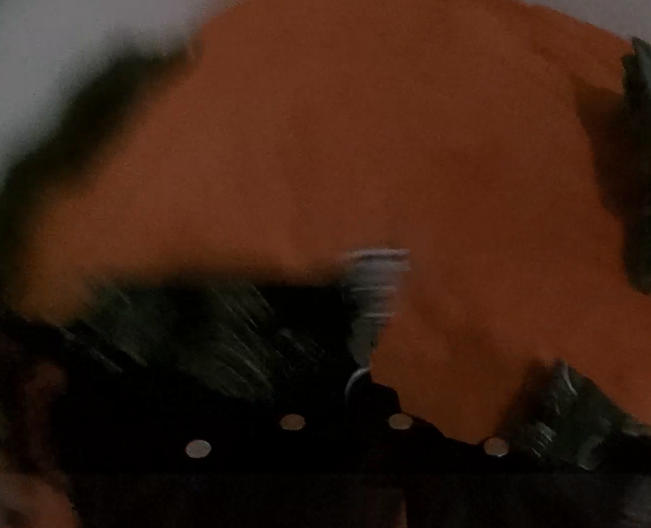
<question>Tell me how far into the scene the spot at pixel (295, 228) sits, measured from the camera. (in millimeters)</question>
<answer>207 mm</answer>
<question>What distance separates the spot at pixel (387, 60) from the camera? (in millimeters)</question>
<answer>273 mm</answer>
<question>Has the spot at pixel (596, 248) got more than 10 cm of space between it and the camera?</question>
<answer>Yep</answer>
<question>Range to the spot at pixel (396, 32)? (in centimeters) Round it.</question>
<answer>30 cm</answer>
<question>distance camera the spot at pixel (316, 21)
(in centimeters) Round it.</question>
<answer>35 cm</answer>
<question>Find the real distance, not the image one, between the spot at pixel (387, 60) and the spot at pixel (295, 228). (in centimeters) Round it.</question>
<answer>23 cm</answer>
